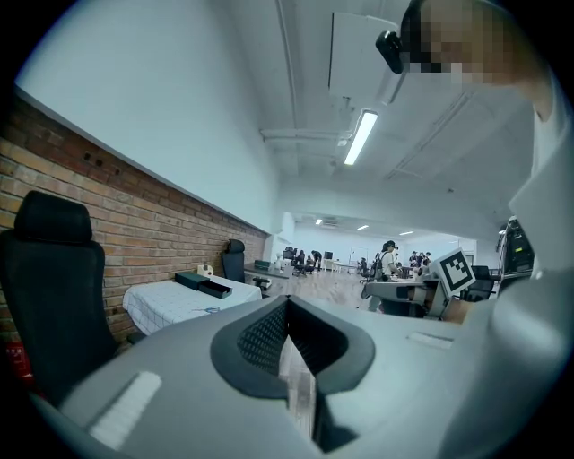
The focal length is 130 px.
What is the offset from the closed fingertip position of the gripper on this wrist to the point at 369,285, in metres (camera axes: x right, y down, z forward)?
(0.144, 0.050, 0.104)

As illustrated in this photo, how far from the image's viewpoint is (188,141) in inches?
27.49

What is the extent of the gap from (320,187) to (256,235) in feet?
6.76

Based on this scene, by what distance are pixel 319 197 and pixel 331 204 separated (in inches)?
13.69

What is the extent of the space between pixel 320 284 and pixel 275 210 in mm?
3134

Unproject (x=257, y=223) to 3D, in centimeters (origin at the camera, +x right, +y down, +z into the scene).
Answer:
(-47.5, -9.6, 229.2)

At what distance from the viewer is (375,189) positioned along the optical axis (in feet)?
10.46

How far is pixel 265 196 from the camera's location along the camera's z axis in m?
2.47

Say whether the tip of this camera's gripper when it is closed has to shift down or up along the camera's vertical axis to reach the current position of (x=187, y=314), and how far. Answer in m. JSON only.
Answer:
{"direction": "down", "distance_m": 0.357}

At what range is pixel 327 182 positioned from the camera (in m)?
3.38

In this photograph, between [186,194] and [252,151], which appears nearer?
[186,194]

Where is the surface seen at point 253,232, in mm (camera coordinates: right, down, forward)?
(-602, 64, 2492)

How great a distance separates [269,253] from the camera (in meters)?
3.28

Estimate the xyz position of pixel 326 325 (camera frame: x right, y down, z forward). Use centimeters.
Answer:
(2.3, 5.6, 6.7)

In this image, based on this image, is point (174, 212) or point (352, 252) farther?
point (352, 252)

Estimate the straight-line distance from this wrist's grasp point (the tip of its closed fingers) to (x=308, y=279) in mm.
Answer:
5323

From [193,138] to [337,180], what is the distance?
3379 mm

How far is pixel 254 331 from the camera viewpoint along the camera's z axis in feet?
0.22

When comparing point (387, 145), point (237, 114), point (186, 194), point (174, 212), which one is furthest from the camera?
point (387, 145)

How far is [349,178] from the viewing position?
10.878ft

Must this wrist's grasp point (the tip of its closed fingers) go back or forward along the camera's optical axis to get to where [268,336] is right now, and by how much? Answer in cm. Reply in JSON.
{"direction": "back", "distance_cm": 3.3}

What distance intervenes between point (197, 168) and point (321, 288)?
181.54 inches

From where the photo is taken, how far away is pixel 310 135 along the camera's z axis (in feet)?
5.72

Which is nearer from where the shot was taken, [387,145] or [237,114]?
[237,114]

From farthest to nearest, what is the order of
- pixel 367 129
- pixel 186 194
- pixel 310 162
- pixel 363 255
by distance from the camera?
1. pixel 363 255
2. pixel 310 162
3. pixel 367 129
4. pixel 186 194

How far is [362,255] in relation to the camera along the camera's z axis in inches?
206.04

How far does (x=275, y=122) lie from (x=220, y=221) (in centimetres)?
183.5
